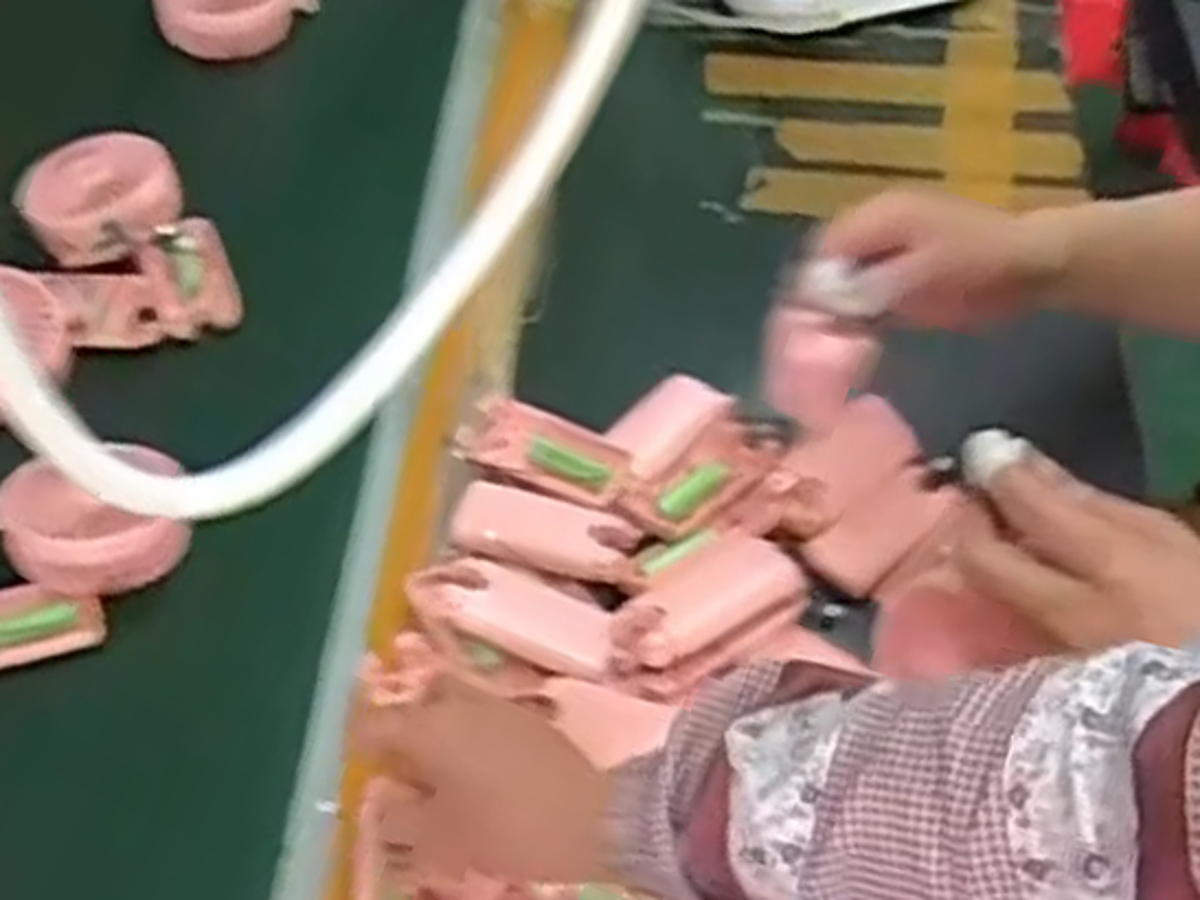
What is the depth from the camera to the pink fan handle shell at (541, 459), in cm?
82.3
